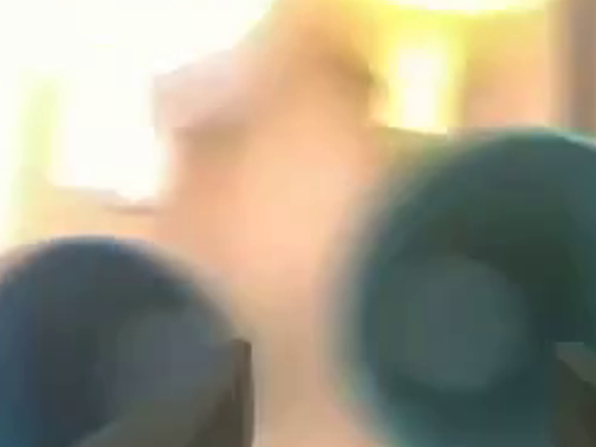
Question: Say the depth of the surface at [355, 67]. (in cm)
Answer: Around 30.4 centimeters

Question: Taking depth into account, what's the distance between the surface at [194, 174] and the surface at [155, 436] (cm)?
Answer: Around 23.0 centimeters

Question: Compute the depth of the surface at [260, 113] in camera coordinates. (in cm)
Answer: Around 30.4 centimeters

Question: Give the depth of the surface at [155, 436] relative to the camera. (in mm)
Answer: Around 77 millimeters

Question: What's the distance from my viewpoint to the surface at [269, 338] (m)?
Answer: Around 0.293 meters

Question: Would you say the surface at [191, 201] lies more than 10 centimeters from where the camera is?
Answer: Yes

